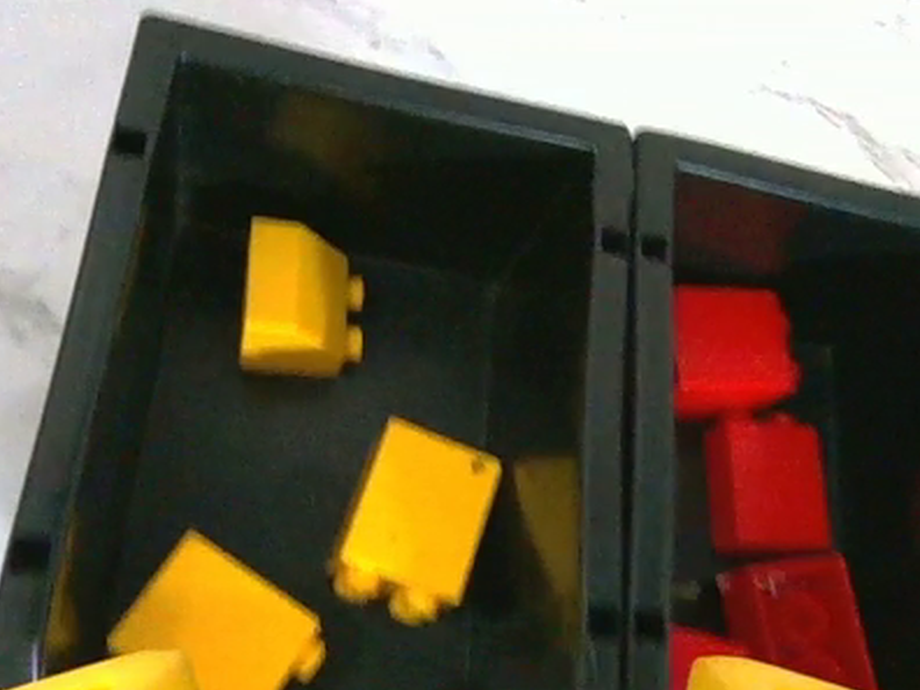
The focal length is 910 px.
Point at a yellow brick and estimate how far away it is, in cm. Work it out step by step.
Pixel: (305, 293)
Edge pixels: (298, 375), (311, 232)
Span in pixels = √((311 - 298)² + (375 - 232)²) = 144 px
Real span ≈ 4.1 cm
Distance from the camera = focal length · real span / span in pixels = 910 · 4.1 / 144 = 25.9 cm
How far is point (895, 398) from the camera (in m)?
0.280
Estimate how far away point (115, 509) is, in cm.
22.1
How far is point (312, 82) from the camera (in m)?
0.211
